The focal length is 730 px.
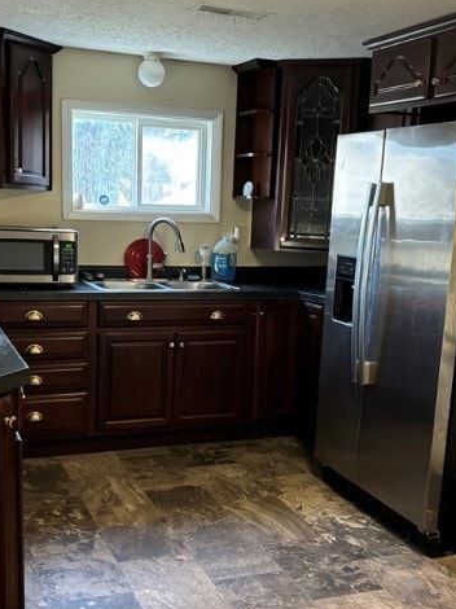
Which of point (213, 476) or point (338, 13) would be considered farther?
point (213, 476)

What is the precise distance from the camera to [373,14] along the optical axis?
3.13 m

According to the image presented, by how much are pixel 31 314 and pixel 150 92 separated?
62.9 inches

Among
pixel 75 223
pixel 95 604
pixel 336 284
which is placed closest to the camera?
pixel 95 604

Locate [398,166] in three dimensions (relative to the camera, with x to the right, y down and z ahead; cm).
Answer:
(70, -57, 304)

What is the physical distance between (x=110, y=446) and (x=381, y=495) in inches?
61.7

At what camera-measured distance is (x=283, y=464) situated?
3.92 meters

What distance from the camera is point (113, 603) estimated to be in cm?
246

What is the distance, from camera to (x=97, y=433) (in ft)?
12.8

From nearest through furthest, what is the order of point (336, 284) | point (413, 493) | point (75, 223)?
point (413, 493), point (336, 284), point (75, 223)

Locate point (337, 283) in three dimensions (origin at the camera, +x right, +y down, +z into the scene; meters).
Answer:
(0.52, -0.10, 3.51)

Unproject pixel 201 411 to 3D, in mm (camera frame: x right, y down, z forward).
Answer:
(-152, 610, 4116)

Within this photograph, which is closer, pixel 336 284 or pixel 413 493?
pixel 413 493

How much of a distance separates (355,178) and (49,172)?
1.75m

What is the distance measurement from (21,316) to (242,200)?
1710 millimetres

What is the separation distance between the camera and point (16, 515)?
2.01m

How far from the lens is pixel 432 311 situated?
2.86 meters

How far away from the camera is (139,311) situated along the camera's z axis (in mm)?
3894

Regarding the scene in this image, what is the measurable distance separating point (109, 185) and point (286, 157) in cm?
109

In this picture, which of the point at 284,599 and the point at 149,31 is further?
the point at 149,31

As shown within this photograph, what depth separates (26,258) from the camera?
384 centimetres

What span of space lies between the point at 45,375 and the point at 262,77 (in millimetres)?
2153

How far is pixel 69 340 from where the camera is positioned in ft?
12.4
